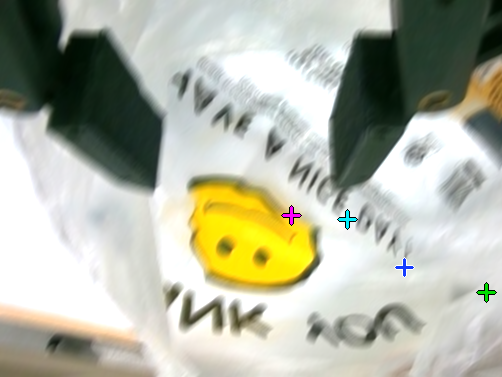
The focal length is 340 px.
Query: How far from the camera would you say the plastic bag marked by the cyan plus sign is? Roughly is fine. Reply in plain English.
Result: Relative to the camera, the plastic bag marked by the cyan plus sign sits at a depth of 234 mm.
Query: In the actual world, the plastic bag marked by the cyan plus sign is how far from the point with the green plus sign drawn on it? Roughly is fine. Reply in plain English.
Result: The 3D distance between the plastic bag marked by the cyan plus sign and the point with the green plus sign drawn on it comes to 98 mm.
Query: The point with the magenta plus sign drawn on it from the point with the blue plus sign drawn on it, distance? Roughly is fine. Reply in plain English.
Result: The point with the magenta plus sign drawn on it and the point with the blue plus sign drawn on it sit about 89 mm from each other.
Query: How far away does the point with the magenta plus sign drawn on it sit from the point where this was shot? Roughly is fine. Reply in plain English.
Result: The distance between the lens and the point with the magenta plus sign drawn on it is 243 mm.
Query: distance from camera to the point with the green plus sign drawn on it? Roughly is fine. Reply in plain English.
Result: In camera coordinates, the point with the green plus sign drawn on it has a depth of 204 mm.
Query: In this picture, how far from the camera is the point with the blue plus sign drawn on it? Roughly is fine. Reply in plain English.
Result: In camera coordinates, the point with the blue plus sign drawn on it has a depth of 237 mm.
